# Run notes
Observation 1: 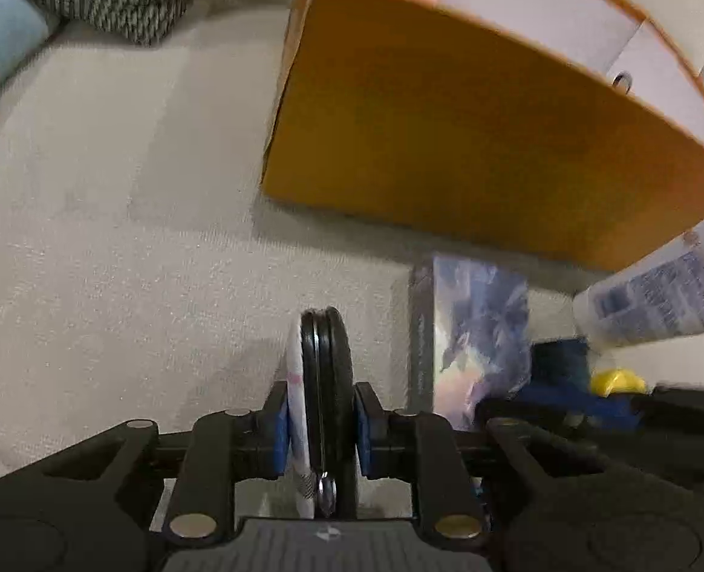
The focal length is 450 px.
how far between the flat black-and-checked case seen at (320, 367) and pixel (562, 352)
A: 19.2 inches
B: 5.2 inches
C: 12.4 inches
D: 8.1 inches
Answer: B: 5.2 inches
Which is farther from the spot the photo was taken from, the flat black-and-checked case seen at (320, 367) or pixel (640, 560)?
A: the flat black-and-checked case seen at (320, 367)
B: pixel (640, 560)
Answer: A: the flat black-and-checked case seen at (320, 367)
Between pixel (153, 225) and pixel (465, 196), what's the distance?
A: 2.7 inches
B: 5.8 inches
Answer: B: 5.8 inches
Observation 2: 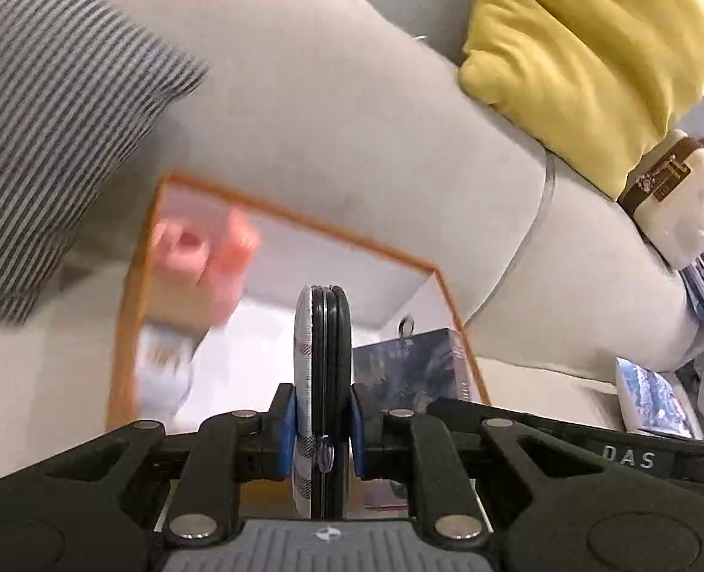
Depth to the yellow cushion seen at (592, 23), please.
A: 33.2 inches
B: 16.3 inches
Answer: B: 16.3 inches
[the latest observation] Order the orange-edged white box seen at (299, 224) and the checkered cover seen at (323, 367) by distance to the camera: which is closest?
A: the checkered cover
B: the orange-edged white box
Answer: A: the checkered cover
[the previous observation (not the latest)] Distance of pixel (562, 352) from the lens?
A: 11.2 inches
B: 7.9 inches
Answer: B: 7.9 inches
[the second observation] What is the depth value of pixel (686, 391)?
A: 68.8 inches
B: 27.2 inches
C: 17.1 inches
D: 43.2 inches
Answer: D: 43.2 inches
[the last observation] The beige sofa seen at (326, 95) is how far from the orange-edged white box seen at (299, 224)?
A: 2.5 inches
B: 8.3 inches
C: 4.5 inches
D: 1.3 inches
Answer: C: 4.5 inches
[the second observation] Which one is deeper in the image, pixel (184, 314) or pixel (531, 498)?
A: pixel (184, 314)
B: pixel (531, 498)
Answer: A: pixel (184, 314)
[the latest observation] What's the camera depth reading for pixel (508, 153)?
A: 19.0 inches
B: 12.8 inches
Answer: A: 19.0 inches
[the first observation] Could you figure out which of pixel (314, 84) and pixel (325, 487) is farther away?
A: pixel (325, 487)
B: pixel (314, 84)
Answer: B: pixel (314, 84)
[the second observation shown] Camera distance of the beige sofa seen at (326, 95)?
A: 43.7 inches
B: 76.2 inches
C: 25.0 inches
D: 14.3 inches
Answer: D: 14.3 inches
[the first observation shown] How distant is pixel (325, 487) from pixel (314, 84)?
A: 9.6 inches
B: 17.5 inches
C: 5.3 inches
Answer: C: 5.3 inches
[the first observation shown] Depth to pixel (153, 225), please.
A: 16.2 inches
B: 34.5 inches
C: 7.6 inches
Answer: C: 7.6 inches
